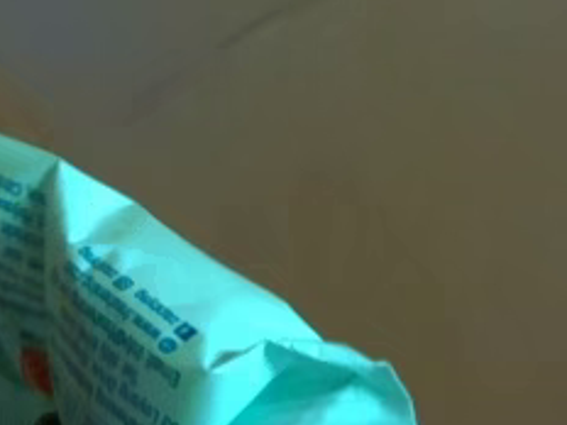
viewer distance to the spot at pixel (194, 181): 40.5 cm
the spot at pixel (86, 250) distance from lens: 7.9 cm
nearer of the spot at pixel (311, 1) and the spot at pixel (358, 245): the spot at pixel (311, 1)
